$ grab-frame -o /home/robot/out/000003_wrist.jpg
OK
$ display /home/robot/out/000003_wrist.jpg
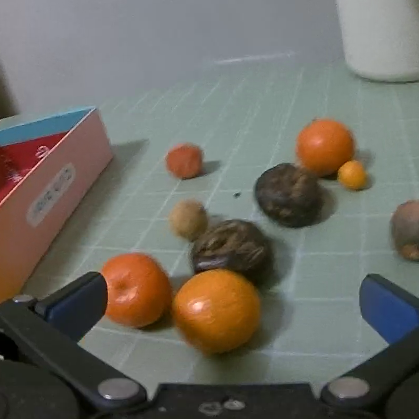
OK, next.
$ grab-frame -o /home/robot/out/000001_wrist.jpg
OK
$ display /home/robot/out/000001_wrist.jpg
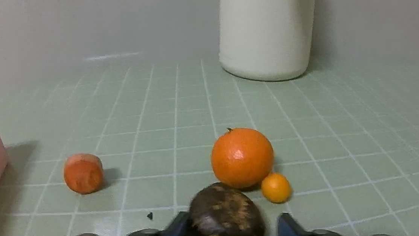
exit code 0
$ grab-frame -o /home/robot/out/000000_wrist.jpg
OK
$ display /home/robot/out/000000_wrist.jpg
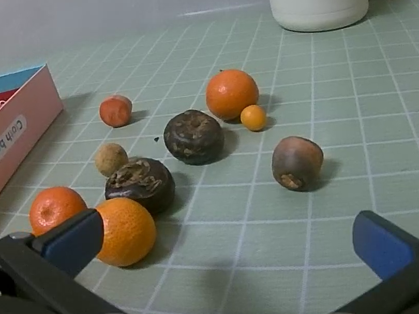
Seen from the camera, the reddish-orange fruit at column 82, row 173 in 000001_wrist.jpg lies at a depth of 17.7cm.
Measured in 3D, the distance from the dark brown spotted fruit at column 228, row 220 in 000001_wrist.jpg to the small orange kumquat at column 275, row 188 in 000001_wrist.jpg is 4.9cm.
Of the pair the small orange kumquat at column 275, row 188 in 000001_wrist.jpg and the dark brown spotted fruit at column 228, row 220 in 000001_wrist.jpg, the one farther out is the small orange kumquat.
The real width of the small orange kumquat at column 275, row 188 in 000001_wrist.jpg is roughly 1.8cm.
